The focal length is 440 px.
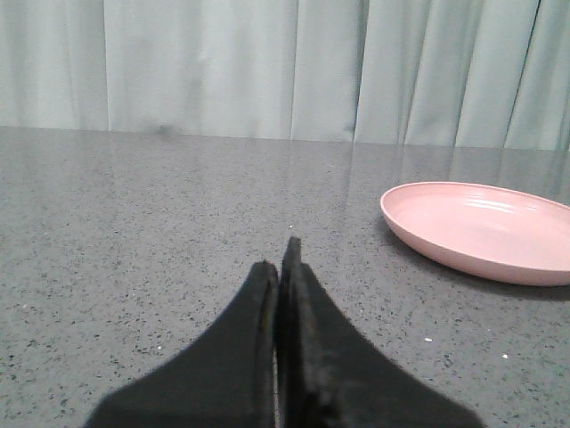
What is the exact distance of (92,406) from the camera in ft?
0.68

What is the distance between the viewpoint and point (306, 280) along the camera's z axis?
0.11 m

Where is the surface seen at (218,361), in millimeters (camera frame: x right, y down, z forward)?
(-11, 27, 70)

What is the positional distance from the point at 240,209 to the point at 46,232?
0.18 m

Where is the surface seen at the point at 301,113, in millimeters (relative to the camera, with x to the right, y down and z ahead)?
(28, -143, 777)

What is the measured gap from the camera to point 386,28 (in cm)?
73.0

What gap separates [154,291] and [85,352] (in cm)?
6.8

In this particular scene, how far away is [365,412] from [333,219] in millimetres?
390

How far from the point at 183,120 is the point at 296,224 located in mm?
430

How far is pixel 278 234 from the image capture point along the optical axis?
15.95 inches

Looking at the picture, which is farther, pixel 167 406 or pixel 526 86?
pixel 526 86

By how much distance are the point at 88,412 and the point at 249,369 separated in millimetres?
179

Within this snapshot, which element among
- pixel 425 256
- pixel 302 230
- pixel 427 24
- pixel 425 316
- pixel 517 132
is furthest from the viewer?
pixel 517 132

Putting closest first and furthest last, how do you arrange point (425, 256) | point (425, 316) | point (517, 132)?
point (425, 316), point (425, 256), point (517, 132)

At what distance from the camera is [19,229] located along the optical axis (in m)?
0.39

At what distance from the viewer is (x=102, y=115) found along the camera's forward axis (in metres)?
0.76

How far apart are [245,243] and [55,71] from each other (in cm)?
55.0

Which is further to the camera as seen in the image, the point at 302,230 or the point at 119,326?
the point at 302,230

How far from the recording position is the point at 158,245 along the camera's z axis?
14.63 inches

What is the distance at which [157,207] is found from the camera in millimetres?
456

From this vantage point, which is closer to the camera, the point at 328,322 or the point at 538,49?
the point at 328,322

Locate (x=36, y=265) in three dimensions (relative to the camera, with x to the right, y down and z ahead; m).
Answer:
(-0.187, 0.053, 0.330)

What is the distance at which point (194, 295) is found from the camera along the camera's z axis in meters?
0.30
